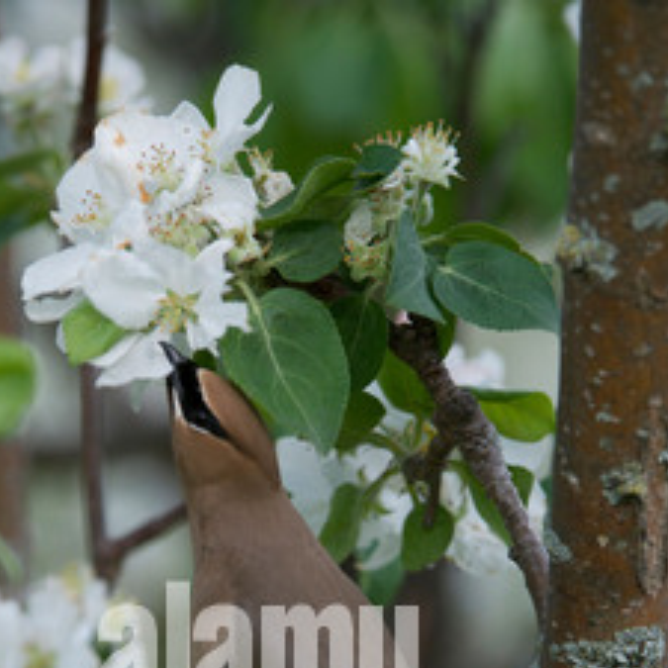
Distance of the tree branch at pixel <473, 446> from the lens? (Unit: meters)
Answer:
Approximately 0.627 m
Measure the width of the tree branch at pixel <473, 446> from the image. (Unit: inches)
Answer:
Approximately 0.4 in
